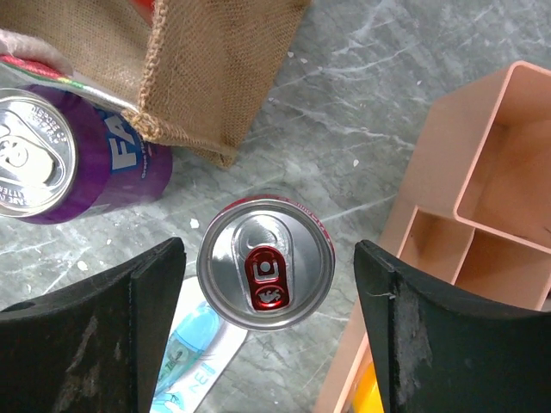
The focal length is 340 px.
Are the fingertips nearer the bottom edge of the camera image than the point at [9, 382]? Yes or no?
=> No.
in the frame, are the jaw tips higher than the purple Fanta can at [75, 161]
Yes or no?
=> No.
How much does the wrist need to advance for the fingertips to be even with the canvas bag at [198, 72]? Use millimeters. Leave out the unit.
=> 43
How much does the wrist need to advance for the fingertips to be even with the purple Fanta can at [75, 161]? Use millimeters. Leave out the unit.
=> 21
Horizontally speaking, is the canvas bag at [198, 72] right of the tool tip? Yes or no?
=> No.
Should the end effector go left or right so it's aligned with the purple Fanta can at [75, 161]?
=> left
